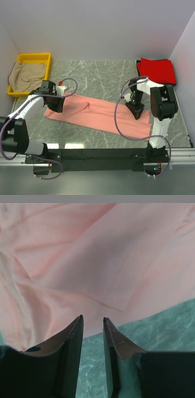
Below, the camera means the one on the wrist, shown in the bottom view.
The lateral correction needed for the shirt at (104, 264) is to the right.
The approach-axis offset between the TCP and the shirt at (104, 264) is 2.7 inches.
